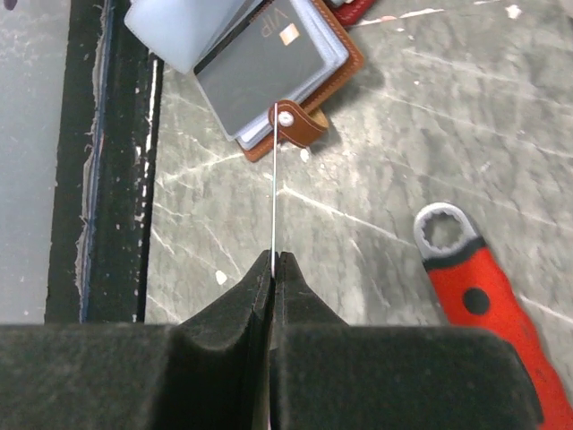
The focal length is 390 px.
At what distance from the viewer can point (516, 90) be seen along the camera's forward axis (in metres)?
0.206

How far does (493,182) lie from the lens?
8.18 inches

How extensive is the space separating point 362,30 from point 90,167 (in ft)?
0.847

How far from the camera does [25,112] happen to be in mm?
402

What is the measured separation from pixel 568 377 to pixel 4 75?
56.0 cm

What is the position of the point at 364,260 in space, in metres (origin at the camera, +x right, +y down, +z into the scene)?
(0.048, 0.028, 0.237)

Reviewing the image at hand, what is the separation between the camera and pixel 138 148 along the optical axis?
33.0cm

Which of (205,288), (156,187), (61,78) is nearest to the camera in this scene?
(205,288)

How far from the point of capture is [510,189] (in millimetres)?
204

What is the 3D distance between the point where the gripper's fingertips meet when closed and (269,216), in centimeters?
12.1

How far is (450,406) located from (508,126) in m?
0.216

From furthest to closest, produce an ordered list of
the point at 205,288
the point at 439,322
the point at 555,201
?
the point at 205,288, the point at 439,322, the point at 555,201

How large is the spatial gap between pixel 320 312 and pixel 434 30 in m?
0.207

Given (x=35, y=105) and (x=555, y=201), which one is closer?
(x=555, y=201)

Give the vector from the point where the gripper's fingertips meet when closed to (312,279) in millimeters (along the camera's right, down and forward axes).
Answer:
(20, 23, 102)

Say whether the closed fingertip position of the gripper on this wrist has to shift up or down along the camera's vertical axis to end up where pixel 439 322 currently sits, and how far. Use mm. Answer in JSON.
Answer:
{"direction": "down", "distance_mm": 42}

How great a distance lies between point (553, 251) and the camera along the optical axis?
19.4 centimetres

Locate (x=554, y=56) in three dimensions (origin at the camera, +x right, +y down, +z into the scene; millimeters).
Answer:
(140, -83, 199)

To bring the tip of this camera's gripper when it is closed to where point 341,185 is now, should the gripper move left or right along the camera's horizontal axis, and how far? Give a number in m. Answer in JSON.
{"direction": "right", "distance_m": 0.039}

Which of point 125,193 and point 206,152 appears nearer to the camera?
point 206,152

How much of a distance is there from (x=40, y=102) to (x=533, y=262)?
0.444 meters

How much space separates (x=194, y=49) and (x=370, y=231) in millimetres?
162

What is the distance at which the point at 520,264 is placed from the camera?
0.200 m

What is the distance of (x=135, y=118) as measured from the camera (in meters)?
0.334

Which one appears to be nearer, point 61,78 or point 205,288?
point 205,288

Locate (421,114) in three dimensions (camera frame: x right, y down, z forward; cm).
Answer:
(7.9, -5.9, 22.7)

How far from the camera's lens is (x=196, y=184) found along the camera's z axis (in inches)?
11.80
